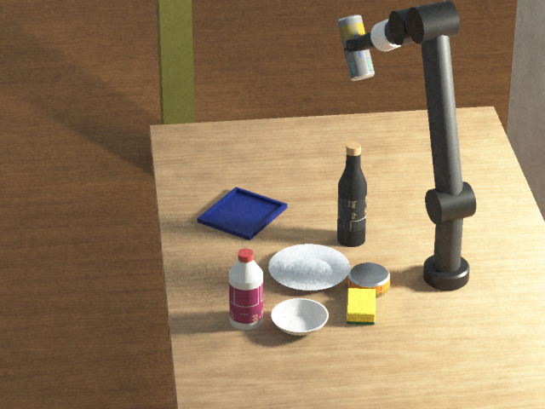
I need to know if the bottle at <245, 292> is closer than 7 meters to the camera. Yes.
How long would a straight line from the can at <370, 278> to the spot at <232, 272> be? 0.30 meters.
How far does the can at <370, 278> lie from the point of view of this shot? 3.51 meters.
Tell me the distance from the camera to the tray at <242, 213>. 3.78 meters.
Tell me the distance from the viewpoint to the spot at <54, 37>. 6.14 meters.
Is the spot at <284, 249> more remote from the camera than the spot at <207, 103>? No.
Is the spot at <173, 182> more in the foreground than the spot at <232, 272>? No.
